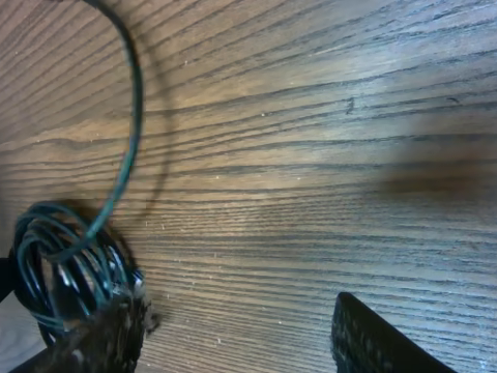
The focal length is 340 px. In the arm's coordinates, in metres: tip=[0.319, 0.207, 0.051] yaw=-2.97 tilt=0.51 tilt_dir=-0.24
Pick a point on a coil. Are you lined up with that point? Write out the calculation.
Coil: at (70, 271)
Going straight down, the gripper lands at: (306, 236)
Error right in the picture: about -0.149 m
Error up in the picture: about -0.047 m
Picture right, in the arm's axes = (cos(yaw), sin(yaw)) = (cos(-2.97), sin(-2.97)) = (-0.985, -0.171)
Picture up, in the arm's axes = (-sin(yaw), cos(yaw)) = (0.171, -0.985)
Move = error right * picture right + error up * picture up = -0.149 * (-0.985, -0.171) + (-0.047) * (0.171, -0.985) = (0.139, 0.072) m
Target = tip + move = (0.319, 0.207) + (0.139, 0.072) = (0.458, 0.279) m
Length of the move = sqrt(0.139^2 + 0.072^2) = 0.157 m
Lined up (within 0.02 m)? 0.157 >= 0.02, so no
